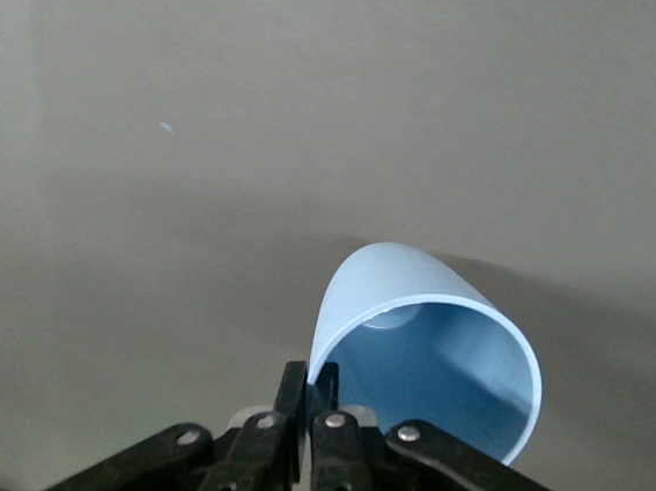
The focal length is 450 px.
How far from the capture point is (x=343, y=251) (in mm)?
307

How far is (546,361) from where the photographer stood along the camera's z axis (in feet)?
0.895

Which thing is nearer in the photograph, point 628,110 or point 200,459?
point 200,459

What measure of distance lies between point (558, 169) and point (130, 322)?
359 mm

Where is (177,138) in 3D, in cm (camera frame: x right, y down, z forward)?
(-11.2, -8.1, 33.7)

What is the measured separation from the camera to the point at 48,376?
464 millimetres

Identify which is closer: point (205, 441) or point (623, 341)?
point (205, 441)

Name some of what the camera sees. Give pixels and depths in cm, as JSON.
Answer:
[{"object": "cup", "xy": [430, 343], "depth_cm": 22.4}]

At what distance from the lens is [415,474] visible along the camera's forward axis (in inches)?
4.09

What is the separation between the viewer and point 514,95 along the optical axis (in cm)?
24.5

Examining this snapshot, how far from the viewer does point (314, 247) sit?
31.5cm

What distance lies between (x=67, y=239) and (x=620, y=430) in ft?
1.477

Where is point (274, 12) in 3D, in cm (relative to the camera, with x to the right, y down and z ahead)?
(-3.4, -15.1, 28.6)

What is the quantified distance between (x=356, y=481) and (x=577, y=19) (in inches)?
9.73

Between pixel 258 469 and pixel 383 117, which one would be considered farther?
pixel 383 117

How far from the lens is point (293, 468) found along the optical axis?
130 mm

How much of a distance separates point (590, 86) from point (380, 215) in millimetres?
138

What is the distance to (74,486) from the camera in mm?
98
